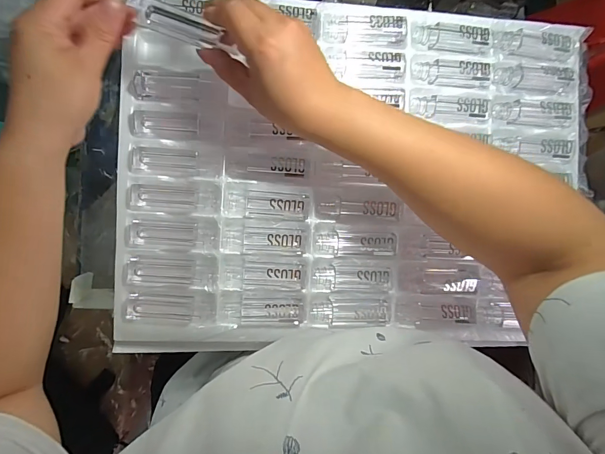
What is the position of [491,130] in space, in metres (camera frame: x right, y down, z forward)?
(0.190, -0.099, 0.362)

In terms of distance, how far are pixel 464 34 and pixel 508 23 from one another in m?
0.05

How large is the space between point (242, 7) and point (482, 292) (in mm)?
345

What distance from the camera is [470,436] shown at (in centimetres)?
19.8

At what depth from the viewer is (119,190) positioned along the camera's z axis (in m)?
0.32

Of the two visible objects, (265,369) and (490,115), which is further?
(490,115)

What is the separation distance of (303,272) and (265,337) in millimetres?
73

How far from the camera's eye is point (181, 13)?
248mm

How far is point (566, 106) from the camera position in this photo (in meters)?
0.37

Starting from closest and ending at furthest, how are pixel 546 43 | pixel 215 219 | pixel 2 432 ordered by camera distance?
1. pixel 2 432
2. pixel 215 219
3. pixel 546 43

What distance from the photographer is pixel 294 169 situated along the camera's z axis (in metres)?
0.32

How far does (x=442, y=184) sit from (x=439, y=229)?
0.145 feet

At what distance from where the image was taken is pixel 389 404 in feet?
0.75

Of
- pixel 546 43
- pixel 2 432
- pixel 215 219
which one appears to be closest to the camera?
pixel 2 432

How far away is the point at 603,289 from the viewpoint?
22.3 centimetres

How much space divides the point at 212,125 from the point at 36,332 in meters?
0.22

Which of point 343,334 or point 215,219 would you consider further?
point 215,219

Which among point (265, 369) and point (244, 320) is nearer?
point (265, 369)

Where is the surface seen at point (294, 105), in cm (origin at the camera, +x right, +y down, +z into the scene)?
(-0.6, -8.5, 24.2)

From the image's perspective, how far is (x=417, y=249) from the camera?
355mm

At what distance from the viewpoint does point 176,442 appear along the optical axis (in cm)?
21.1

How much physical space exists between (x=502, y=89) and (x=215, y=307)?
0.36 meters

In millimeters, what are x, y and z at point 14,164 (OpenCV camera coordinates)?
(-192, -42, 224)
